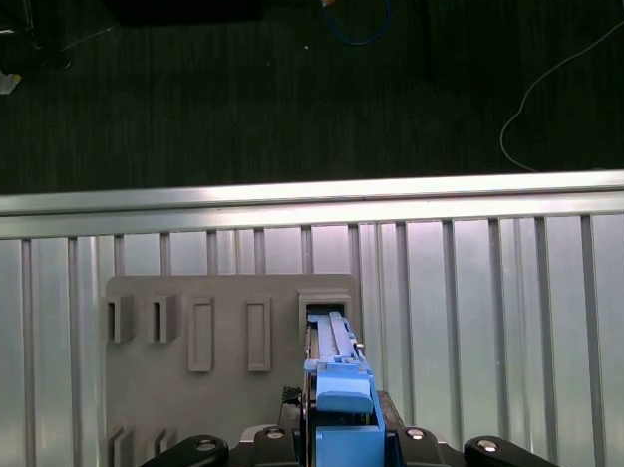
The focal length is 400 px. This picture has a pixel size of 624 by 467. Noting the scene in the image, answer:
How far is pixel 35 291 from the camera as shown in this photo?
0.327m

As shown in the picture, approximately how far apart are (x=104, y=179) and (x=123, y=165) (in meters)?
0.068

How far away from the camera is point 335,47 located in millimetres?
1172

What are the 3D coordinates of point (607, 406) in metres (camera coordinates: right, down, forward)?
(0.249, 0.146, 0.327)

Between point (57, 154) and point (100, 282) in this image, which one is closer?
point (100, 282)

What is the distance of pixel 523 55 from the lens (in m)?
1.191

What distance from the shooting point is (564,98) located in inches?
46.70

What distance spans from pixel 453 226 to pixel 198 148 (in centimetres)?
95.6

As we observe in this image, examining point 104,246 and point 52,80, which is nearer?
point 104,246

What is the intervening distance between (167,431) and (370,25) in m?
1.202

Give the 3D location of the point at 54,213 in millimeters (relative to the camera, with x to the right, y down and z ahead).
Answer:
(-219, -17, 332)

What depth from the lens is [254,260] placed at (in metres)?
0.331

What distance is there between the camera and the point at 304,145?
3.771 ft

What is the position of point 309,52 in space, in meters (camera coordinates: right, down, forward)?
(-0.007, -0.537, 1.169)

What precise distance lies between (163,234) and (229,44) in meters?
1.011

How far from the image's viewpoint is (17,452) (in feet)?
1.059

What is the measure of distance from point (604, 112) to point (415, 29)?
0.627 m

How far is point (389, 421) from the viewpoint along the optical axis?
12.1 centimetres

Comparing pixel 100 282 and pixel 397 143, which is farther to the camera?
pixel 397 143

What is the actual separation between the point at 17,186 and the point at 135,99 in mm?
431

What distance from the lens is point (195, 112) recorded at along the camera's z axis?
3.776ft
